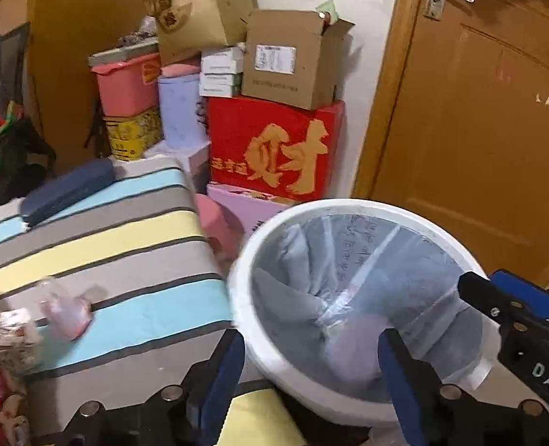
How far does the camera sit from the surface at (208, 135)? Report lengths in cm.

Its depth is about 96.5 centimetres.

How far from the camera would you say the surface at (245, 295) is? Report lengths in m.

Approximately 0.214 metres.

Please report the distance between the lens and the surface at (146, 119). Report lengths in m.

It's about 0.932 metres away.

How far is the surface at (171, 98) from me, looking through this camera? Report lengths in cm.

Roughly 86.6 centimetres from the viewpoint.

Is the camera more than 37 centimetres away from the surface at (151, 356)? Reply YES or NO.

NO

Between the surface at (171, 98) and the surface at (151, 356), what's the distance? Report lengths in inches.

Close to 34.9 inches.

